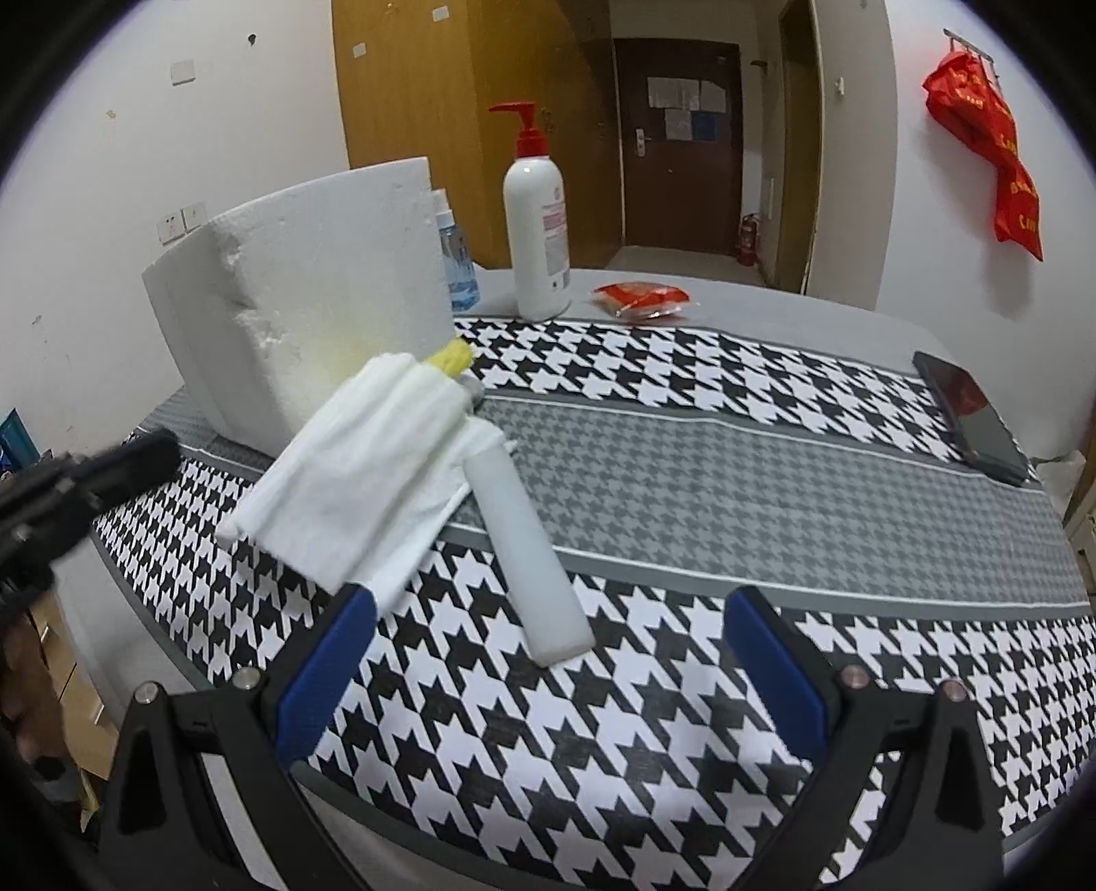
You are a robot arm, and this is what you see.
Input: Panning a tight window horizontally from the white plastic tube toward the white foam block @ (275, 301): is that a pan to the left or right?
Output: Left
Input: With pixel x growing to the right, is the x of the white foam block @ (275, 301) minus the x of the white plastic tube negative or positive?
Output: Negative
